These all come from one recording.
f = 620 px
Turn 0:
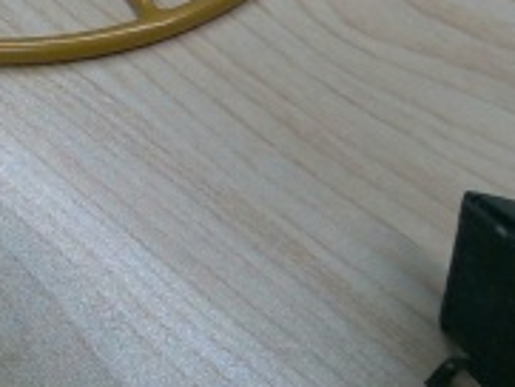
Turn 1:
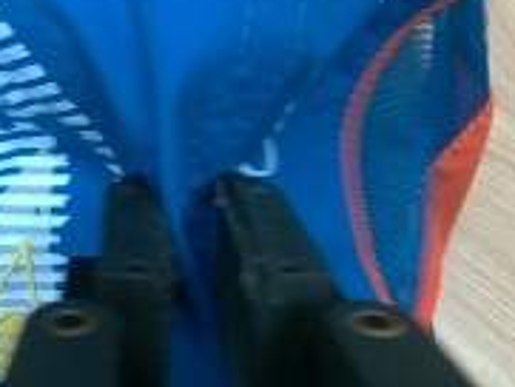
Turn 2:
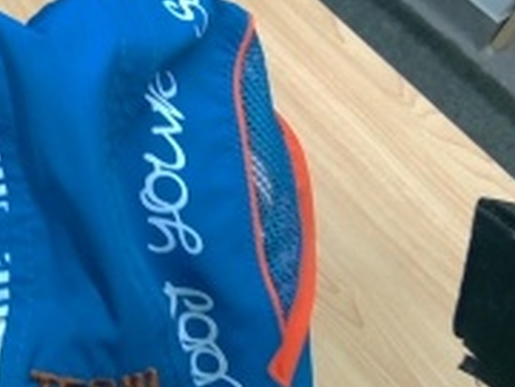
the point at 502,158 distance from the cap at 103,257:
54.0 inches
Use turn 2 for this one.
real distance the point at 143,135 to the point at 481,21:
59.9 inches
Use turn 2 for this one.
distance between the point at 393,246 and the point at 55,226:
13.7 inches
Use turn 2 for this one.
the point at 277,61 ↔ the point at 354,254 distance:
7.3 inches
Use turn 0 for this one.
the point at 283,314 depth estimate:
4.0 inches
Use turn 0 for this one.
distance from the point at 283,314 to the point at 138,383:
1.0 inches
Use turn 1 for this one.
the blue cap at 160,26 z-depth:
3.5 inches
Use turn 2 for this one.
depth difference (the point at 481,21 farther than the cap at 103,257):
54.7 inches
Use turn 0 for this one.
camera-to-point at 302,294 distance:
4.1 inches
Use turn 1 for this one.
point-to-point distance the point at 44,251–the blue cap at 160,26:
1.7 inches
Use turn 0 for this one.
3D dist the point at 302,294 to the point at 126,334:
1.2 inches
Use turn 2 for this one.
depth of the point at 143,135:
6.3 inches
